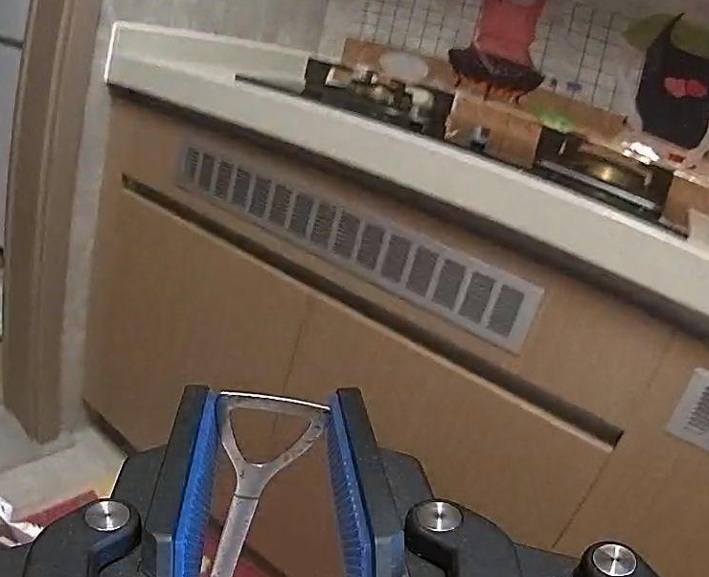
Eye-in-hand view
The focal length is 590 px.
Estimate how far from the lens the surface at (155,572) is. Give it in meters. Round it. Approximately 0.07 meters.
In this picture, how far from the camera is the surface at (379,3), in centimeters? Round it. Approximately 127 centimeters.
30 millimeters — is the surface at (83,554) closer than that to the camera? No.
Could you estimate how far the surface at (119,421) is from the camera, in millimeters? Approximately 1144 millimeters.
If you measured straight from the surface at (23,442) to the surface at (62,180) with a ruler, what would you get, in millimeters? Approximately 614 millimeters.
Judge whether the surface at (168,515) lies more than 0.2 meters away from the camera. No.
